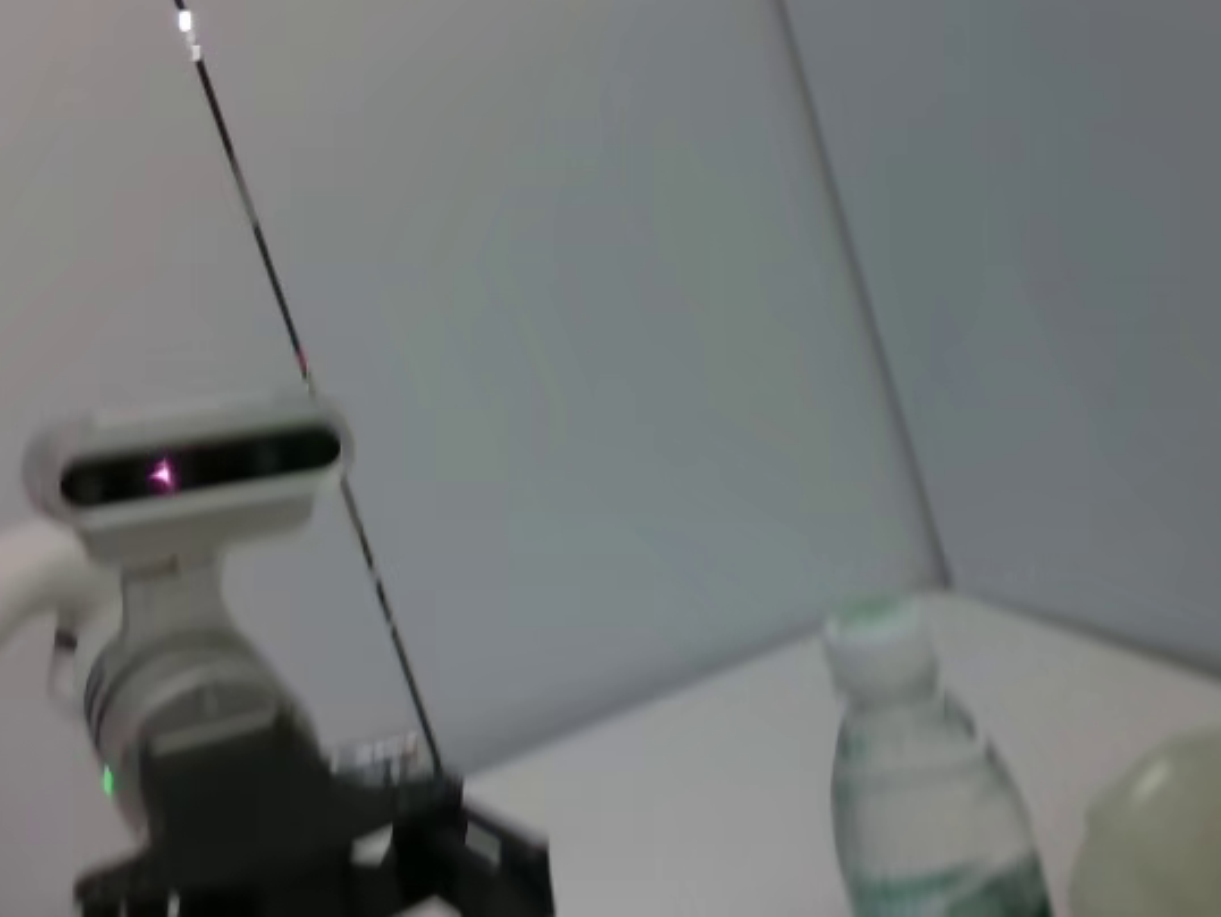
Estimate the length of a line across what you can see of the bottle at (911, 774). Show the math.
Physical size ≈ 5.1 cm
Opposite edges: (831, 795), (996, 754)
Size in pixels = √((996 − 831)² + (795 − 754)²) = 170 px
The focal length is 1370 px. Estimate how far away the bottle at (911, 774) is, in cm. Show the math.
Depth = focal length × physical size / size in pixels = 1370 × 5.1 / 170 = 41.1 cm
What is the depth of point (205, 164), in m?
0.80
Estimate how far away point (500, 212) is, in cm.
84.7
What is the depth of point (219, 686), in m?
0.41
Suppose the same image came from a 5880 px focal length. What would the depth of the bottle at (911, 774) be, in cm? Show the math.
Depth = focal length × physical size / size in pixels = 5880 × 5.1 / 170 = 176.4 cm
